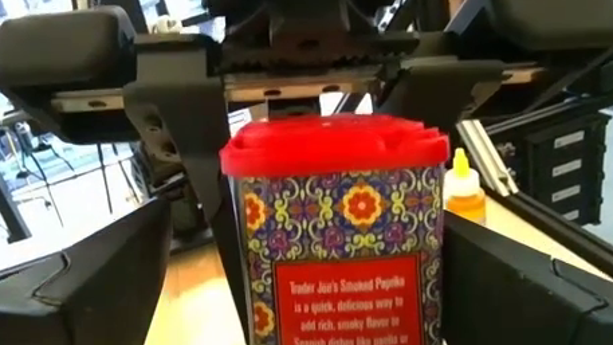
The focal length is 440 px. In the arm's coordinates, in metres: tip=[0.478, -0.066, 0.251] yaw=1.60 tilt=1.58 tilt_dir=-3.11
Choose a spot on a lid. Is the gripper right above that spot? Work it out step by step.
Lid: at (336, 142)
Spot straight below the gripper: (288, 219)
Gap right in the image ≈ 0.013 m
Gap up in the image ≈ -0.017 m, ignoring height (the point only appears above the landing spot because of the viewpoint)
Image right, in the arm's axes = (cos(yaw), sin(yaw)) = (cos(1.60), sin(1.60)) = (-0.029, 1.000)
Image up, in the arm's axes = (-sin(yaw), cos(yaw)) = (-1.000, -0.029)
Move = gap right × image right + gap up × image up = 0.013 × (-0.029, 1.000) + (-0.017) × (-1.000, -0.029) = (0.017, 0.013) m
Goal = tip + move = (0.478, -0.066) + (0.017, 0.013) = (0.495, -0.053) m
Length of the move = √(0.017² + 0.013²) = 0.021 m
Lined up (within 0.02 m)? 0.021 ≥ 0.02, so no
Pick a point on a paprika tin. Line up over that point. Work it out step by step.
Paprika tin: at (338, 261)
Spot straight below the gripper: (288, 219)
Gap right in the image ≈ 0.008 m
Gap up in the image ≈ -0.024 m
Image right, in the arm's axes = (cos(yaw), sin(yaw)) = (cos(1.60), sin(1.60)) = (-0.029, 1.000)
Image up, in the arm's axes = (-sin(yaw), cos(yaw)) = (-1.000, -0.029)
Move = gap right × image right + gap up × image up = 0.008 × (-0.029, 1.000) + (-0.024) × (-1.000, -0.029) = (0.024, 0.009) m
Goal = tip + move = (0.478, -0.066) + (0.024, 0.009) = (0.502, -0.057) m
Length of the move = √(0.024² + 0.009²) = 0.026 m
Already lined up (within 0.02 m)? 0.026 ≥ 0.02, so no
